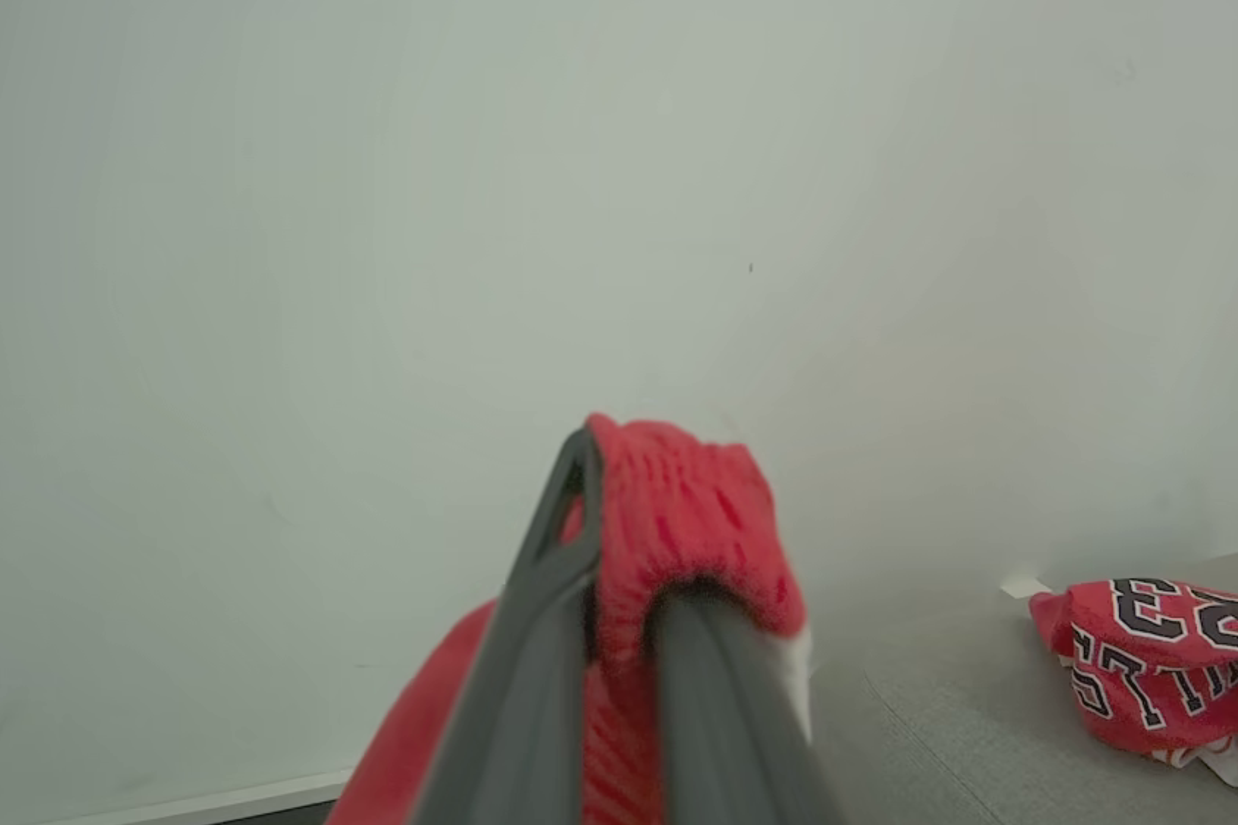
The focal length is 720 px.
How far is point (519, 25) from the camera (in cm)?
52.6
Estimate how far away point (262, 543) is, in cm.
59.0
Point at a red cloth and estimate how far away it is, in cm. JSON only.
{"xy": [1190, 671], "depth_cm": 45.4}
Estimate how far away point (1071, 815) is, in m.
0.447
